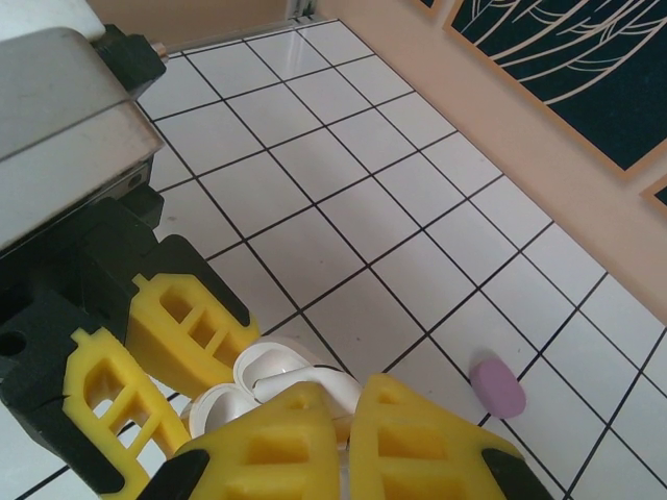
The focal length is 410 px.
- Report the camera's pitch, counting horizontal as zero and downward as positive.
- roughly 55°
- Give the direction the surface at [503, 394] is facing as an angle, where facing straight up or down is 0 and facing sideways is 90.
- roughly 8°
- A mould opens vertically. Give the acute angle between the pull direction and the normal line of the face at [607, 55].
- roughly 88°
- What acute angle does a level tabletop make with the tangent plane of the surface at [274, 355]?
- roughly 56°
